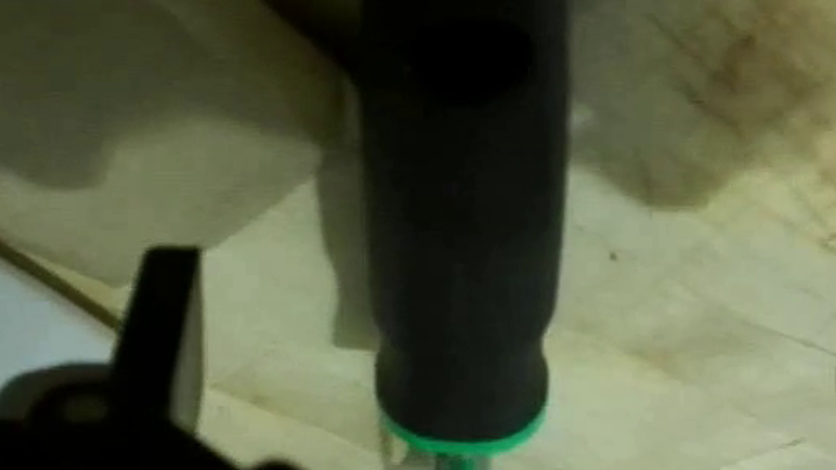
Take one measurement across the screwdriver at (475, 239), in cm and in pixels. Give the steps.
True size ≈ 2.7 cm
Edge pixels: (368, 239), (559, 239)
Size in pixels = 559 − 368 = 191 px
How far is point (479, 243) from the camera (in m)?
0.167
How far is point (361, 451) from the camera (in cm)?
27.6
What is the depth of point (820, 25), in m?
0.156
